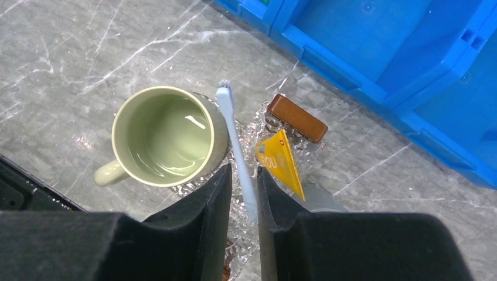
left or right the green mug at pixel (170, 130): left
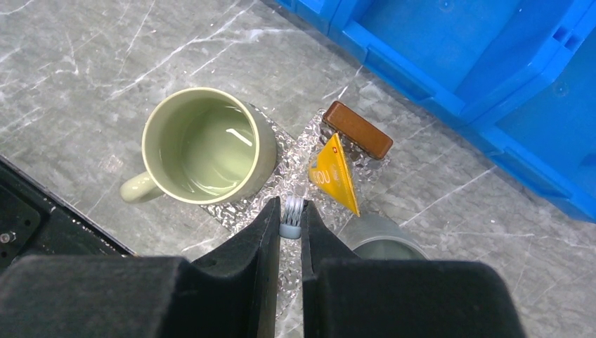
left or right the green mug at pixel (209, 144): left
